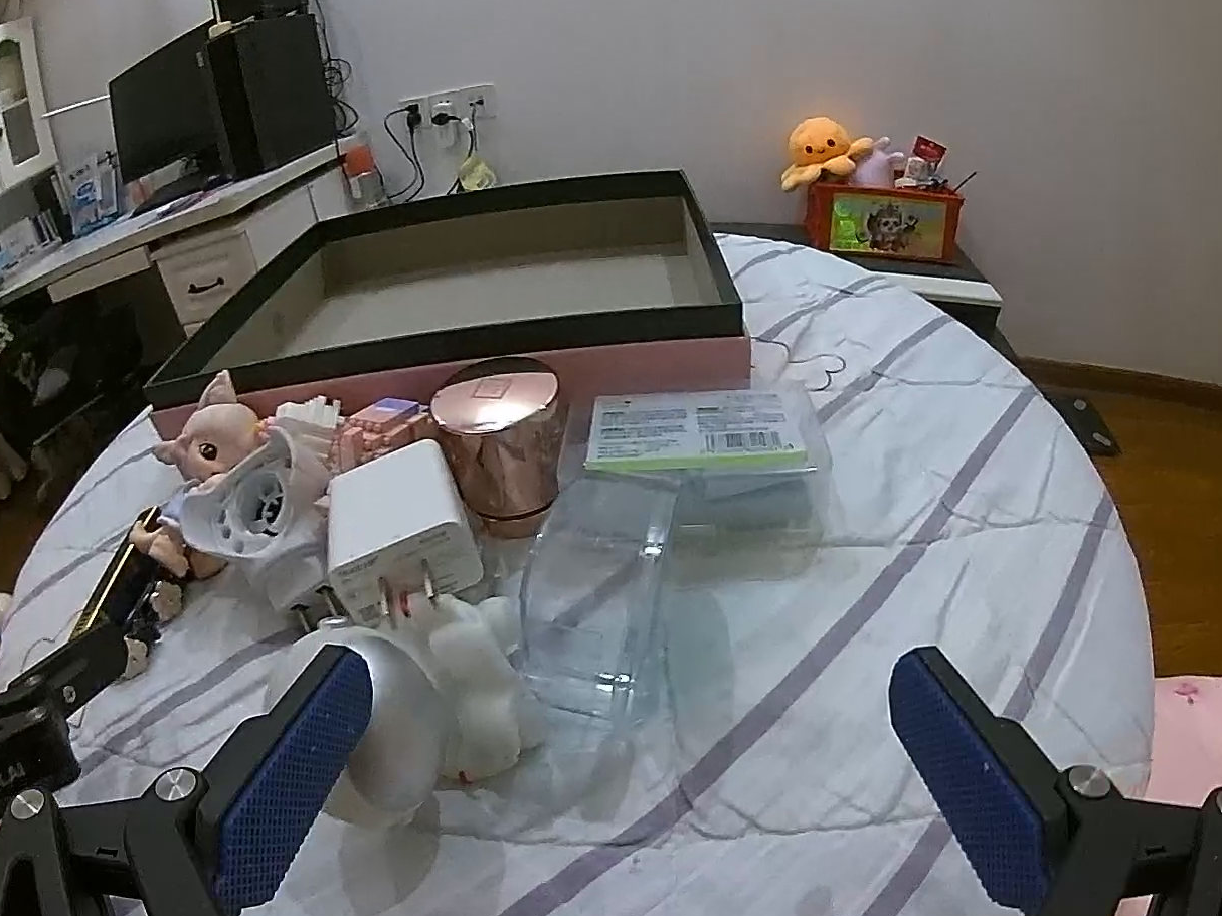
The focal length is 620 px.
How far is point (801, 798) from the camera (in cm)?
13.7
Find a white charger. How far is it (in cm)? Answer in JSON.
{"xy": [397, 528], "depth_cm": 15.6}
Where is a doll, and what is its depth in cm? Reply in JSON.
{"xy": [222, 442], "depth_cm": 21.1}
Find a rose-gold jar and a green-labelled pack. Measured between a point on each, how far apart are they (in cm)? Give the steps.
Rose-gold jar: at (499, 442), depth ~ 20.1 cm
Green-labelled pack: at (698, 432), depth ~ 20.7 cm
Offset across the image ~ 6.6 cm
Depth offset = 20.7 - 20.1 = 0.6 cm
Straight-line distance = sqrt(offset across the image**2 + depth offset**2) = sqrt(6.6**2 + 0.6**2) = 6.6 cm
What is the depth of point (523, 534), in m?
0.223
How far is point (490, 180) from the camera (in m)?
1.333
